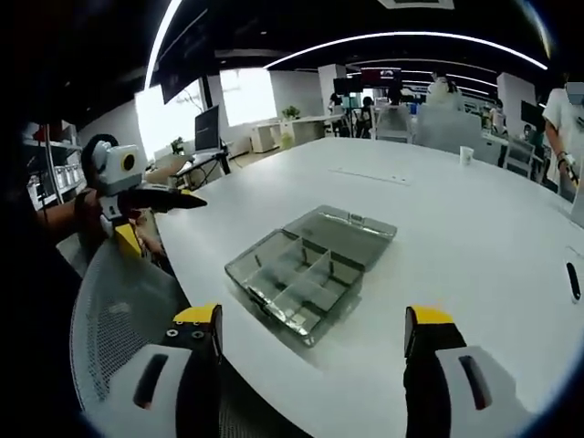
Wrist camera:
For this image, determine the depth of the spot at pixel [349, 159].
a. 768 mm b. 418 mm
a
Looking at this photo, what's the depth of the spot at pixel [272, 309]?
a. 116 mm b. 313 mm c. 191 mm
c
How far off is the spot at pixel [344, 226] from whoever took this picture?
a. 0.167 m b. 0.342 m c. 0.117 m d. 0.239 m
b
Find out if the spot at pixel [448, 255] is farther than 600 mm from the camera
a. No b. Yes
a
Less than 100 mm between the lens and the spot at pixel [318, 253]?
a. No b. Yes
a
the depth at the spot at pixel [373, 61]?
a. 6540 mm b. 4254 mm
b
